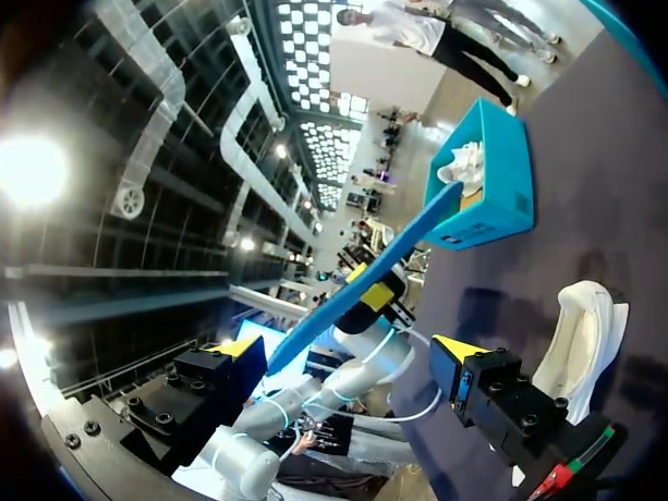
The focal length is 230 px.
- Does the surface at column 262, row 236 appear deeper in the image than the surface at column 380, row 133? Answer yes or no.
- Yes.
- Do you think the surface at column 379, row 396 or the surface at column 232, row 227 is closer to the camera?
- The surface at column 379, row 396.
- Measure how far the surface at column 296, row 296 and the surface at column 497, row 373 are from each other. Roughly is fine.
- 7.7 m.
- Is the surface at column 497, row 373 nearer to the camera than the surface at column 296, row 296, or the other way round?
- The surface at column 497, row 373.
